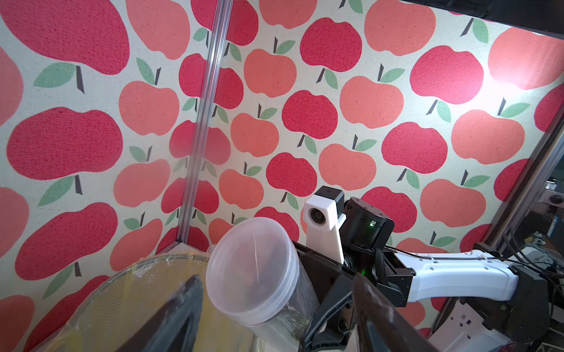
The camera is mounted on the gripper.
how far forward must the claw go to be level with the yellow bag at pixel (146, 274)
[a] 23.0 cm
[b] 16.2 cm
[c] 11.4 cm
b
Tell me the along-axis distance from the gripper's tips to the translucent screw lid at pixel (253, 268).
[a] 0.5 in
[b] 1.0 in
b
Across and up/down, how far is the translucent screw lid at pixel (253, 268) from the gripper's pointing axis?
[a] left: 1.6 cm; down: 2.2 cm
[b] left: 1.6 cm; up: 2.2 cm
a
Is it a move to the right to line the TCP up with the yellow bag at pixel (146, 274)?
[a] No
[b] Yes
a
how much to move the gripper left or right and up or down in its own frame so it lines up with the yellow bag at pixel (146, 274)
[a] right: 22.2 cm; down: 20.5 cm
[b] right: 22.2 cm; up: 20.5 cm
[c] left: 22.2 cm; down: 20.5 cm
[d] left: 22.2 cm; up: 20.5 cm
c
